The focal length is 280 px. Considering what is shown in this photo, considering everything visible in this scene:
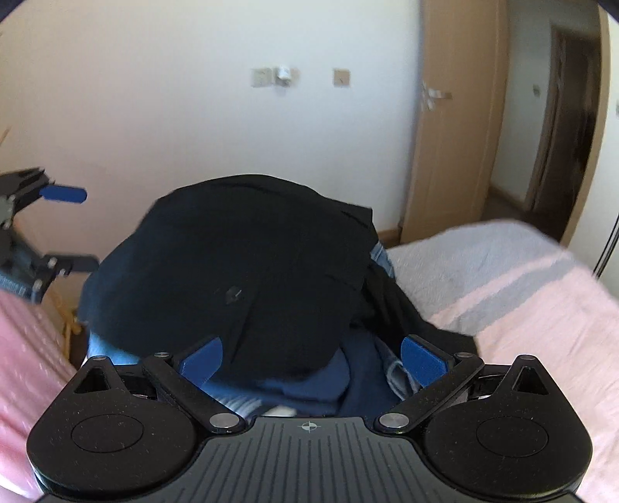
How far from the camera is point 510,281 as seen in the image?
1.831 ft

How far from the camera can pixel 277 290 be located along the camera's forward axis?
0.247 m

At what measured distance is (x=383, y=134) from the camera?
49.16 inches

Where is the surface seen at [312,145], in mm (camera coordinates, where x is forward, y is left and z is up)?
(1196, -39, 555)

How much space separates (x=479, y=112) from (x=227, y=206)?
1.658 meters

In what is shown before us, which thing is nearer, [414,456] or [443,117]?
[414,456]

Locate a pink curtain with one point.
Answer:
[27,348]

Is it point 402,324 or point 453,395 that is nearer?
point 453,395

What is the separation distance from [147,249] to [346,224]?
19.9 cm

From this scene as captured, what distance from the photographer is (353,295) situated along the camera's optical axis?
276 millimetres

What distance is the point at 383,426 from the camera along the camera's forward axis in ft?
0.182

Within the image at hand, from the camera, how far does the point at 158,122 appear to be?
0.924 m

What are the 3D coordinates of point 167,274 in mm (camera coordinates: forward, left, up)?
(231, 117, -3)

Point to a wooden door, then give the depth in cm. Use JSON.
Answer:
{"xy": [436, 116], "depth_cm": 117.1}

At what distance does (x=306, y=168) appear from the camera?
4.127ft

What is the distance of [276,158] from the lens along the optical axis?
1.187 metres

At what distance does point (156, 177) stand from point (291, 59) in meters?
0.743

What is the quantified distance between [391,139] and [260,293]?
131.9cm

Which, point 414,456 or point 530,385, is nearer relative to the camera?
point 414,456
